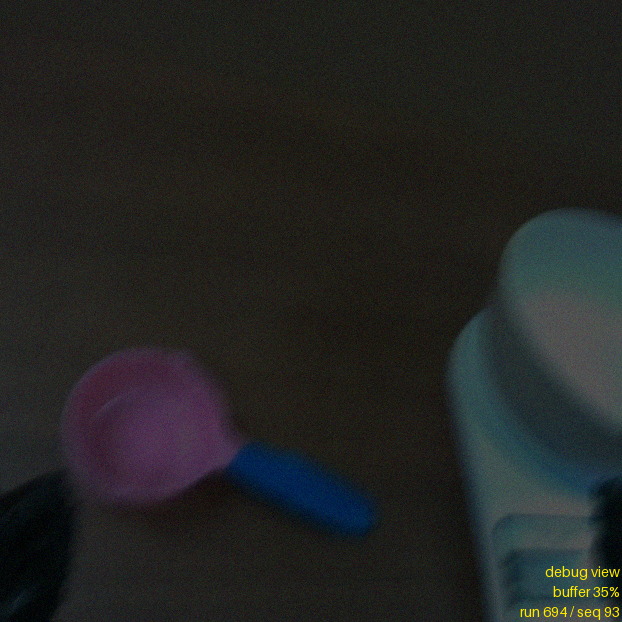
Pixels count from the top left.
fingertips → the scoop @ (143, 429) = 221 mm
